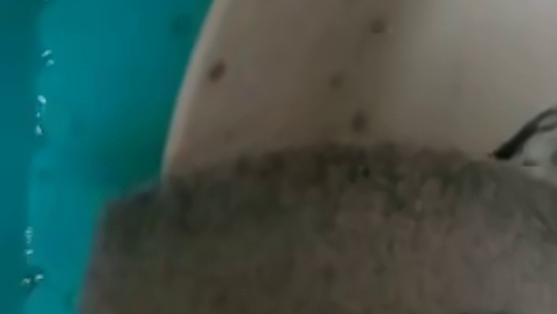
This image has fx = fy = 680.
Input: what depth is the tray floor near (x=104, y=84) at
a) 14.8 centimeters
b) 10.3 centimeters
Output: b
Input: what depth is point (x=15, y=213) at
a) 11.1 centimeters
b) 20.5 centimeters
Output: a
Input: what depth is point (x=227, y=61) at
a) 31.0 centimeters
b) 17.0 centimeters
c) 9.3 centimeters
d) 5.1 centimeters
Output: c
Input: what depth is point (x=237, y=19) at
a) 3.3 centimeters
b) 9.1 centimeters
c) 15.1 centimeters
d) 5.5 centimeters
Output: b
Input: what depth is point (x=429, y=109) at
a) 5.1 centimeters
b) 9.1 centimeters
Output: b
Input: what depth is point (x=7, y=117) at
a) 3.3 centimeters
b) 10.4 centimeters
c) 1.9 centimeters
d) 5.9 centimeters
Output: b
